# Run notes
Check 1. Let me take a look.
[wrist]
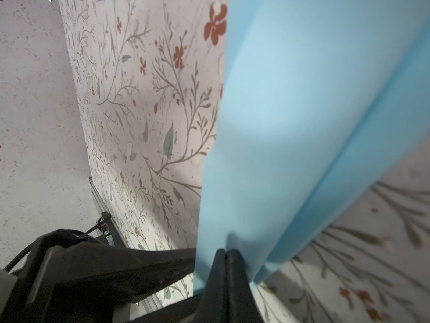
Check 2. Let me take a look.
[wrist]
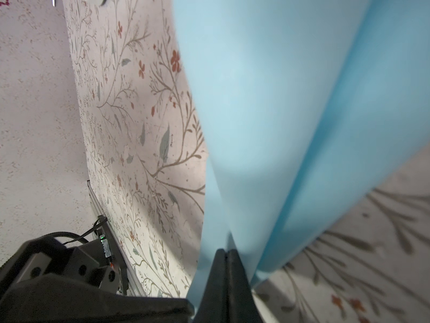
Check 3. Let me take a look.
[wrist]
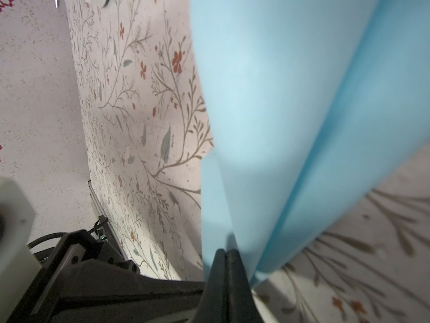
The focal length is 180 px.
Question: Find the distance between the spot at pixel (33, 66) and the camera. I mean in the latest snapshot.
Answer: 49.7cm

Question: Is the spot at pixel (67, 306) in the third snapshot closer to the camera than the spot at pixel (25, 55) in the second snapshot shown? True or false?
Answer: true

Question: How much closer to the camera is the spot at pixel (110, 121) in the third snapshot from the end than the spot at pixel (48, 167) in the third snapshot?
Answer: 29.0cm

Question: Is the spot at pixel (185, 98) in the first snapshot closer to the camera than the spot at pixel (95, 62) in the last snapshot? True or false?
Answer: true

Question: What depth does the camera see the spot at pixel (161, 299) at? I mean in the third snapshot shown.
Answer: 10.5cm

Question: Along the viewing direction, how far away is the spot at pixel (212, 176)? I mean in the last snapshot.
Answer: 10.2cm

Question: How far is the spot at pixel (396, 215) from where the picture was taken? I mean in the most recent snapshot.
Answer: 4.4cm

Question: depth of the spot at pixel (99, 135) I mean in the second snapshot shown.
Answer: 34.7cm

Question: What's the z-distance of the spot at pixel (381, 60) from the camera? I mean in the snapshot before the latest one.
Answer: 4.1cm

